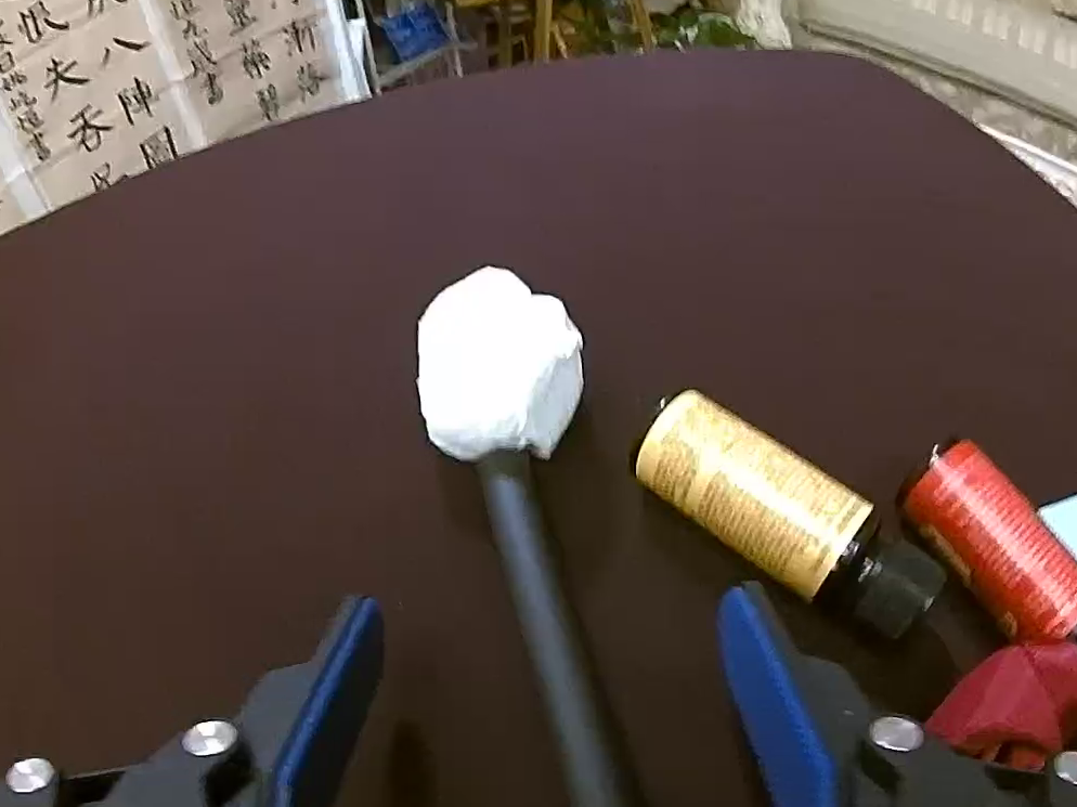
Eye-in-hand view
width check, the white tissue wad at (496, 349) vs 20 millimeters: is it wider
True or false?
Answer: true
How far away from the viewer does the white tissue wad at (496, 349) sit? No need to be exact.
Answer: Looks like 144 millimeters.
